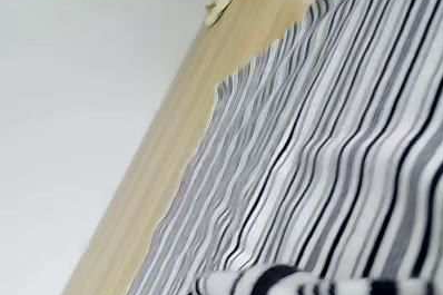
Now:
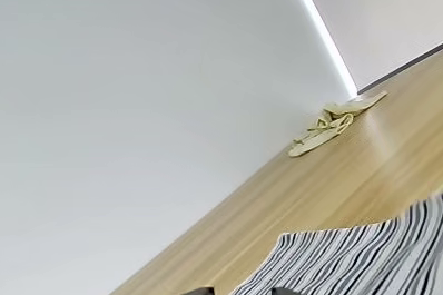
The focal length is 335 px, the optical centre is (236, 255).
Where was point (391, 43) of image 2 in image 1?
out of view
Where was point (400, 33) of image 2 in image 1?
out of view
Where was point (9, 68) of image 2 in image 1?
out of view
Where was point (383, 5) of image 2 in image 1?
out of view
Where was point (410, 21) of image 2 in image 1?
out of view
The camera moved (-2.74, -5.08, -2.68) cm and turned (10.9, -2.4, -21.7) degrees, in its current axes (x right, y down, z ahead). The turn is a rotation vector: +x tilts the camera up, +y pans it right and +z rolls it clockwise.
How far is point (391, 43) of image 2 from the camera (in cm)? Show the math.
Same point in image 1: out of view, so can't triangulate
Estimated depth ≈ 90.4 cm
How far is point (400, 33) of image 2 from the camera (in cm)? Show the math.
Same point in image 1: out of view, so can't triangulate
Estimated depth ≈ 87.6 cm
